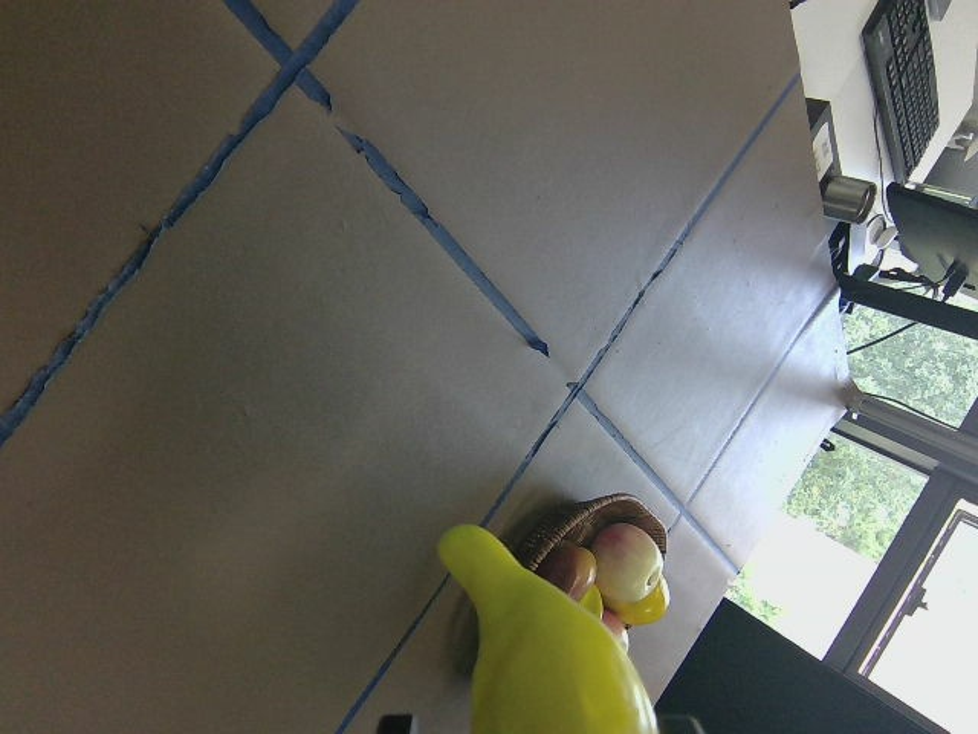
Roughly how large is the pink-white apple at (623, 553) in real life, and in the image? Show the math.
True size ≈ 8.3 cm
Edges: (615, 523), (637, 599)
Apparent size = √((637 - 615)² + (599 - 523)²) = 79 px
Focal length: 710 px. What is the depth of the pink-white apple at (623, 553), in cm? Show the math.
Distance from the camera = focal length × true size / apparent size = 710 × 8.3 / 79 = 74.6 cm
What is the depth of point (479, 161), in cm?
47.1
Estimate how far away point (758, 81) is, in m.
0.671
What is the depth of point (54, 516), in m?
0.366
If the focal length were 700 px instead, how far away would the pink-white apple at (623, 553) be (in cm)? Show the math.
Distance from the camera = focal length × true size / apparent size = 700 × 8.3 / 79 = 73.5 cm
